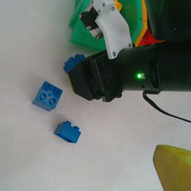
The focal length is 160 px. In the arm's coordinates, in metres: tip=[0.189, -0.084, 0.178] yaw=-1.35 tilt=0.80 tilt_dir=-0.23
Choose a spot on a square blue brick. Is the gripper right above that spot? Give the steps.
Square blue brick: at (47, 96)
Where the gripper would land: (30, 143)
Offset right in the image ≈ 0.015 m
Offset up in the image ≈ 0.067 m
Image right, in the arm's axes = (cos(yaw), sin(yaw)) = (cos(-1.35), sin(-1.35)) = (0.219, -0.976)
Image up, in the arm's axes = (-sin(yaw), cos(yaw)) = (0.976, 0.219)
Move = offset right × image right + offset up × image up = 0.015 × (0.219, -0.976) + 0.067 × (0.976, 0.219) = (0.069, 0.000) m
New position = tip + move = (0.189, -0.084) + (0.069, 0.000) = (0.258, -0.084) m
Length of the move = √(0.069² + 0.000²) = 0.069 m
Lined up (within 0.02 m)? 0.069 ≥ 0.02, so no
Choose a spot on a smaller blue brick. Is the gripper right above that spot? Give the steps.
Smaller blue brick: at (67, 132)
Where the gripper would land: (30, 143)
Offset right in the image ≈ 0.049 m
Offset up in the image ≈ 0.017 m
Image right, in the arm's axes = (cos(yaw), sin(yaw)) = (cos(-1.35), sin(-1.35)) = (0.219, -0.976)
Image up, in the arm's axes = (-sin(yaw), cos(yaw)) = (0.976, 0.219)
Move = offset right × image right + offset up × image up = 0.049 × (0.219, -0.976) + 0.017 × (0.976, 0.219) = (0.027, -0.044) m
New position = tip + move = (0.189, -0.084) + (0.027, -0.044) = (0.216, -0.128) m
Length of the move = √(0.027² + (-0.044)²) = 0.052 m
Lined up (within 0.02 m)? 0.052 ≥ 0.02, so no
